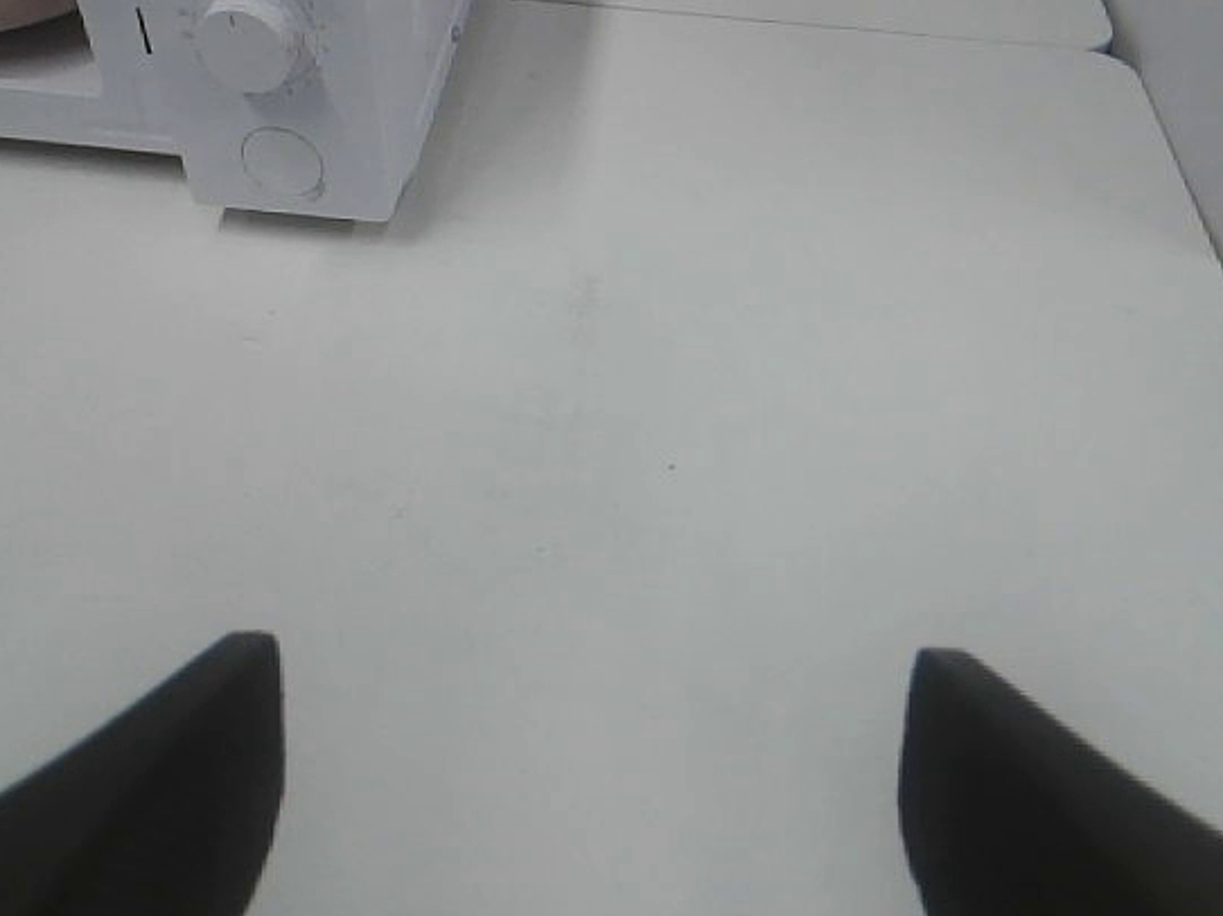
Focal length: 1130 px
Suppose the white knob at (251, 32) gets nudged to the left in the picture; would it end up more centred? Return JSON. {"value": "no"}
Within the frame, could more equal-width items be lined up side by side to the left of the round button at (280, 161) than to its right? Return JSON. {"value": "no"}
